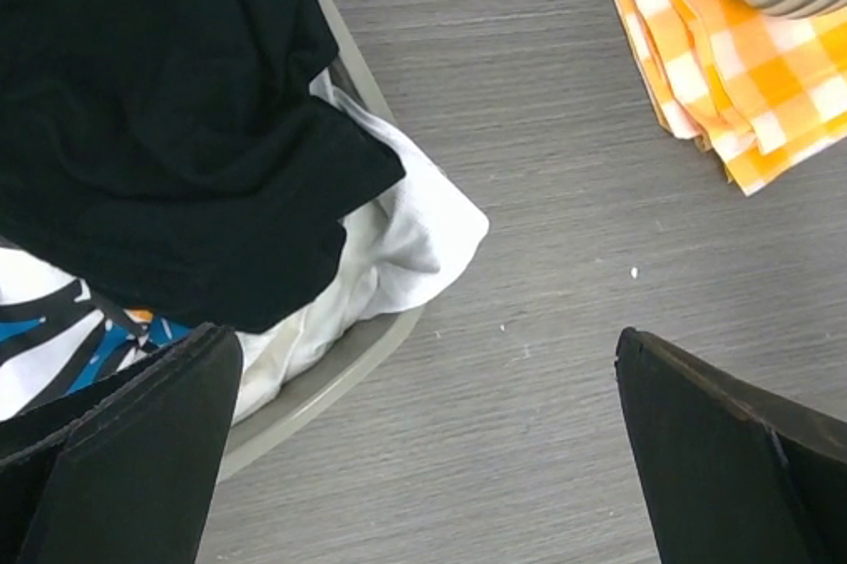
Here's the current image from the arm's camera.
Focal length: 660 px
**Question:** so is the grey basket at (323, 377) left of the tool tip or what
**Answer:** yes

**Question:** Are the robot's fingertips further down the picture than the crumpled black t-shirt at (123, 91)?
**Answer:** yes

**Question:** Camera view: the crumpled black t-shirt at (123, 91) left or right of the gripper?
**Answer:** left

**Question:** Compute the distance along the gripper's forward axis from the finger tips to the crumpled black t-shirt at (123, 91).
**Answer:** 127 mm

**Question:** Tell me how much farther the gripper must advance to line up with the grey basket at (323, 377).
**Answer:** 57 mm

